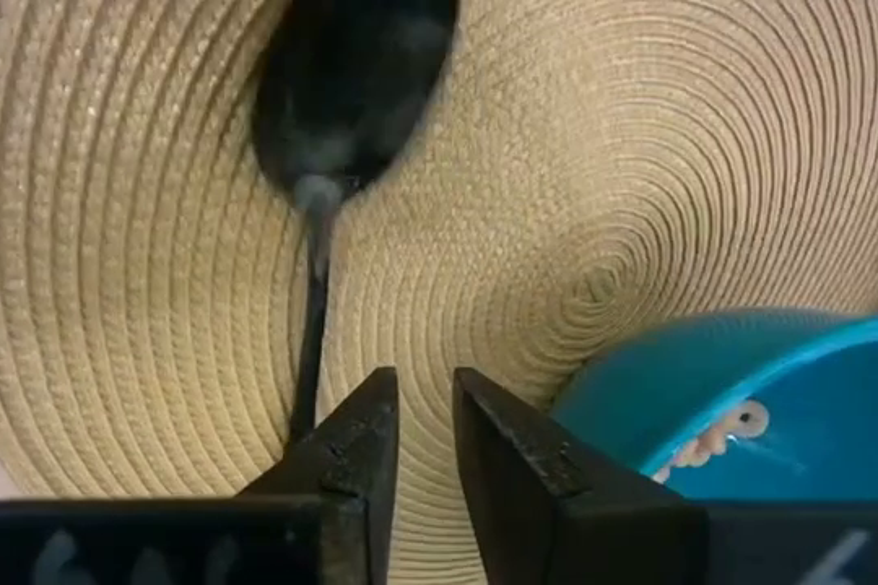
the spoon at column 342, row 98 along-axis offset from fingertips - 3cm.
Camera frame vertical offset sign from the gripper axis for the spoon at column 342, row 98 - Up.
